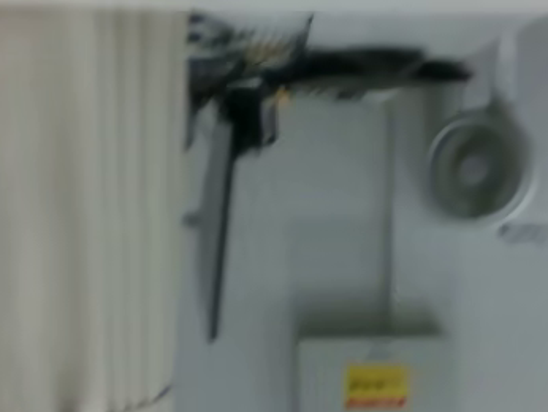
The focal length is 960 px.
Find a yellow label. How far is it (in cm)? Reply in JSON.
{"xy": [374, 385], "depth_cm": 304.4}
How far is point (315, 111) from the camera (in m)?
2.905
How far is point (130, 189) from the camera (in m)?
0.736
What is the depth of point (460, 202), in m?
2.405
